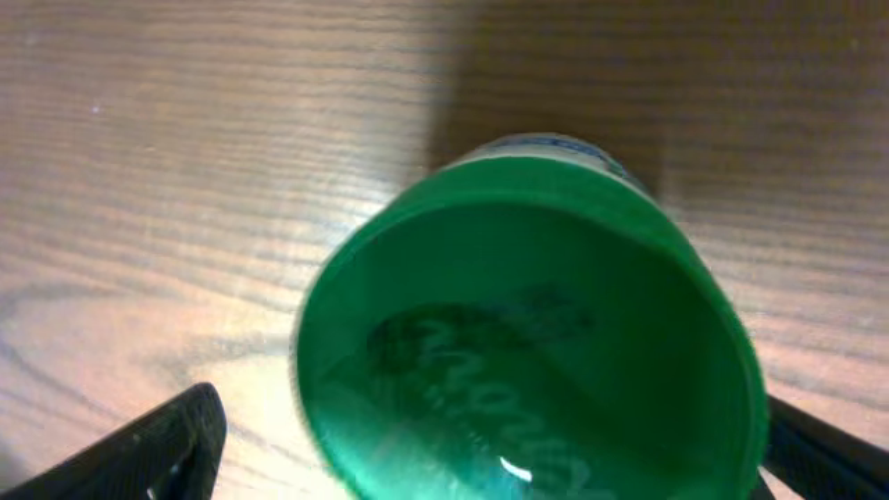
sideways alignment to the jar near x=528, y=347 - right 1.3cm
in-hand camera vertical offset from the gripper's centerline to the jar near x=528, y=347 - up 3.0cm
